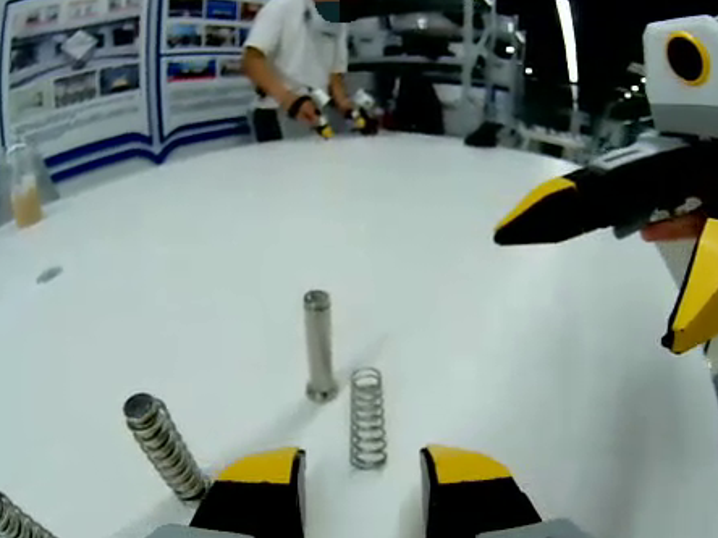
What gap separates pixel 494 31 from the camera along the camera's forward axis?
2.212m

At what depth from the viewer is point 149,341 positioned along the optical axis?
7.62 inches

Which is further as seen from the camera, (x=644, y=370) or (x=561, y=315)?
(x=561, y=315)

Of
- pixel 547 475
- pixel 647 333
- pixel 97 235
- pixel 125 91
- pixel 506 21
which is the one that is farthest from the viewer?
pixel 506 21

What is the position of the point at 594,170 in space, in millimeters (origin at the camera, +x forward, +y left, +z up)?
(132, -113, 49)

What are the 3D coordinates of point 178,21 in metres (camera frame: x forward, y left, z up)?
(1.539, 1.137, 1.605)

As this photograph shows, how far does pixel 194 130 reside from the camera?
1.993 metres

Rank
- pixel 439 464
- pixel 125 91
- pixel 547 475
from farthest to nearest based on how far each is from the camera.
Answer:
1. pixel 125 91
2. pixel 547 475
3. pixel 439 464

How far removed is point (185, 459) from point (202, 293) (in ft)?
0.564

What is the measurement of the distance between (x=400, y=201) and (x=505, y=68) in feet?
10.597

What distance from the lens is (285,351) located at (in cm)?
19.6

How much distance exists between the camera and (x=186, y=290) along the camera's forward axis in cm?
25.4

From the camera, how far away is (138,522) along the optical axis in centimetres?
8.9

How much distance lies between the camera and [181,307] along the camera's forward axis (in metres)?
0.231

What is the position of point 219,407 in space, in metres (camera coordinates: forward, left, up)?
(0.153, 0.071, -0.070)

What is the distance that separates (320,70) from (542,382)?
1464 millimetres

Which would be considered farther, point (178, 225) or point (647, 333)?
point (178, 225)

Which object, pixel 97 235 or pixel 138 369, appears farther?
pixel 97 235

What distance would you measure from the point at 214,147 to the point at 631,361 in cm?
250.4

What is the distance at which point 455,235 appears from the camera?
1.214 ft

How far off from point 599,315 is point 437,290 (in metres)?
0.142

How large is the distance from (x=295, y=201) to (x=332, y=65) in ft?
3.841

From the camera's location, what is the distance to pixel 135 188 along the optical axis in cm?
63.2
